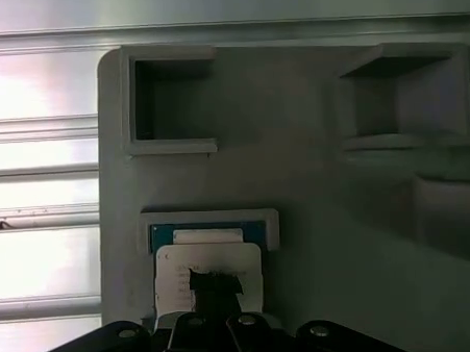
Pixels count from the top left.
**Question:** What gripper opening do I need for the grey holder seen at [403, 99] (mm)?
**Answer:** 50

